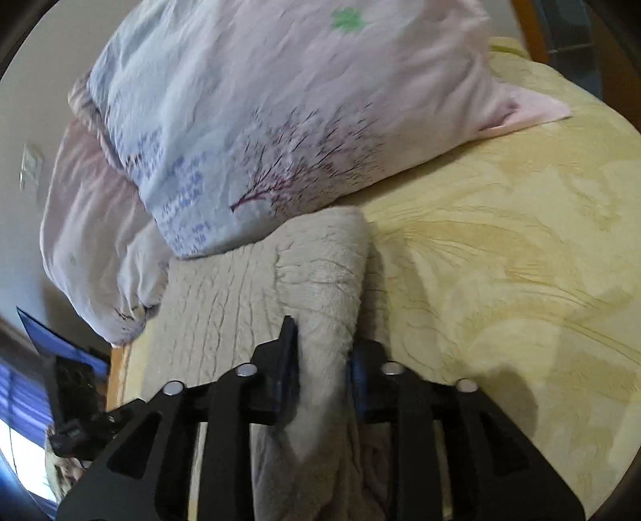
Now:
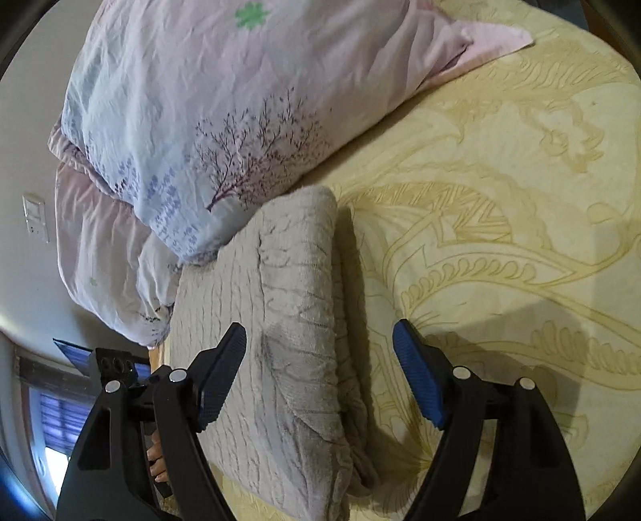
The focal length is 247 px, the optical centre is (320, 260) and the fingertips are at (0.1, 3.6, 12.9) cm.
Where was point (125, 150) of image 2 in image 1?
[155, 120]
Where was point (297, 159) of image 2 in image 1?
[347, 177]
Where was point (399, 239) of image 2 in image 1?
[451, 273]
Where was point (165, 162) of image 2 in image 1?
[200, 144]
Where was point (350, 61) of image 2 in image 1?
[427, 95]
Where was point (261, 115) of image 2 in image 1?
[329, 120]
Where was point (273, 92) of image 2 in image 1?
[349, 102]
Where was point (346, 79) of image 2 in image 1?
[420, 110]
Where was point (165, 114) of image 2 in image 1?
[221, 89]
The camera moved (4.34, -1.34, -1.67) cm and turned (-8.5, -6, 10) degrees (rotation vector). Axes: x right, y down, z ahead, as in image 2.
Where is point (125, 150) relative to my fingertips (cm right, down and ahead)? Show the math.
Same point in image 1: (155, 120)
Lens distortion: too large to triangulate
Depth ≈ 17.9 cm
Right of the camera ≈ -20.3 cm
Down from the camera ≈ -11.5 cm
Offset = (right, down, depth) − fingertips = (-20.3, -11.5, 17.9) − (0.1, 3.6, 12.9) = (-20.4, -15.1, 5.0) cm
Between the fingers? no
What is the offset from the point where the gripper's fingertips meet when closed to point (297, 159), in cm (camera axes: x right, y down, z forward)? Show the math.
Same point in image 1: (347, 177)
Lens distortion: small
With the camera's turn undone = (347, 177) rotated by (8.5, 6, -10) degrees = (357, 126)
Disparity in x = 357 − 297 = 60 px
Pixels from centre = 357 − 320 = 37 px
Depth = (focal length × move right − pixels from centre × move ahead) ÷ disparity = (247 × 4.34 − 37 × (-1.67)) ÷ 60 = (1071.98 − (-61.79)) ÷ 60 = 1133.77 ÷ 60 = 18.9 cm
Right of the camera ≈ -1.9 cm
Down from the camera ≈ -8.2 cm
Offset = (right, down, depth) − fingertips = (-1.9, -8.2, 18.9) − (0.1, 3.6, 12.9) = (-2.0, -11.8, 6.0) cm
Between the fingers? no
